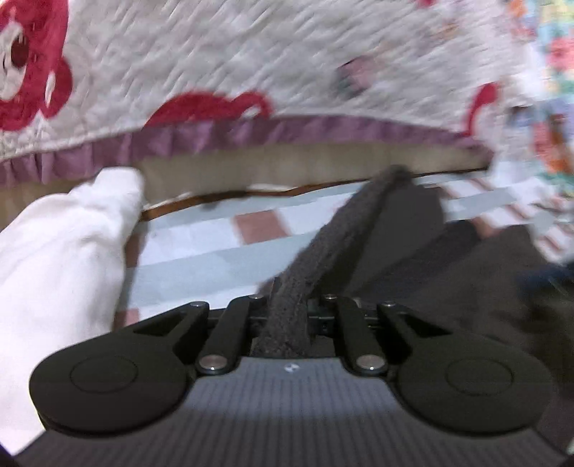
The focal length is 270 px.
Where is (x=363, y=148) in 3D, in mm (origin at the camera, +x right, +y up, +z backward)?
(139, 140, -481)

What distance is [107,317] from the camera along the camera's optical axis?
0.183 m

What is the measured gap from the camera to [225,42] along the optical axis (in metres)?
0.283

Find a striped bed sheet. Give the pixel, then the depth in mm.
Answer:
(201,252), 324 mm

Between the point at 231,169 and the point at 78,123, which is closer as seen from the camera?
the point at 78,123

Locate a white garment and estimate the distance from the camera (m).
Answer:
(61, 269), 0.167 m

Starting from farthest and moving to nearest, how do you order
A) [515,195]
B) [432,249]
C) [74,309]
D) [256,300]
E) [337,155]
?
[515,195] > [337,155] > [432,249] > [74,309] > [256,300]

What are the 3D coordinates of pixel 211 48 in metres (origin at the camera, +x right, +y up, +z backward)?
(-0.100, 0.223, -0.281)

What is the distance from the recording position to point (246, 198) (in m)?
0.426

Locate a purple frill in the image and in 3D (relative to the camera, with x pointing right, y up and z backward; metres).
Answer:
[287,129], at (-0.004, 0.144, -0.398)

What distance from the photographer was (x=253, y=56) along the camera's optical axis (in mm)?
309

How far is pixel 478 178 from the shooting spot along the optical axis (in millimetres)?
643

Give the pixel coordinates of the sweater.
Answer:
(344, 230)

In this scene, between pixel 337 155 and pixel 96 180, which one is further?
pixel 337 155

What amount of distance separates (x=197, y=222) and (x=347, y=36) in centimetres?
36.2

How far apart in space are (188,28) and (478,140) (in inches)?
28.41

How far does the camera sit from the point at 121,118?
0.286 m

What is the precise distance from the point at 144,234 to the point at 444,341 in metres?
0.366

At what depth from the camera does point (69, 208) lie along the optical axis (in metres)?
0.229

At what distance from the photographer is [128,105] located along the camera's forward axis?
0.281m

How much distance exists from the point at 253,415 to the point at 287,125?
0.396 m
